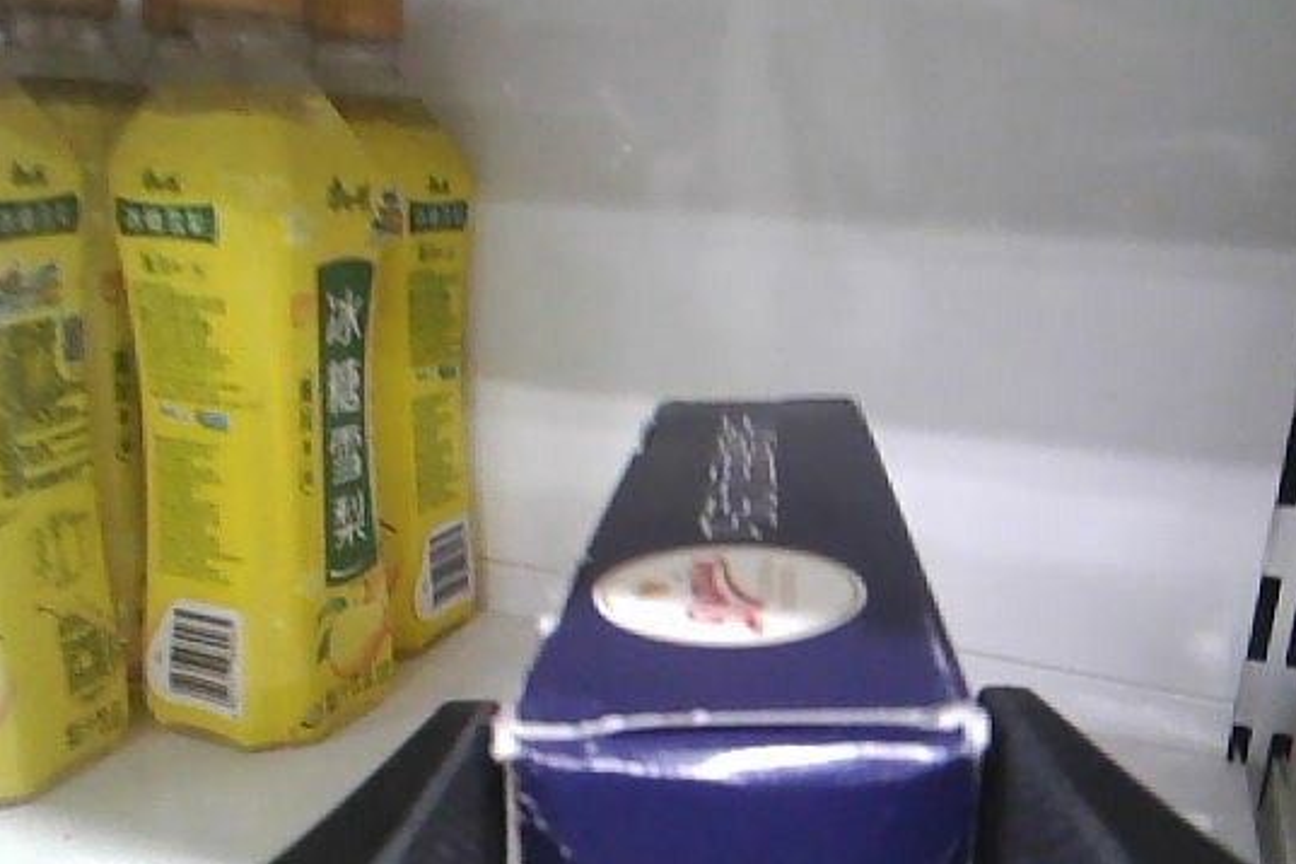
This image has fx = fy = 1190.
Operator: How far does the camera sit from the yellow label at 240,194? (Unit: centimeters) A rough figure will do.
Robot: 30 centimeters
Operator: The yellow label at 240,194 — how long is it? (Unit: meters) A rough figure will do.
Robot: 0.17 meters
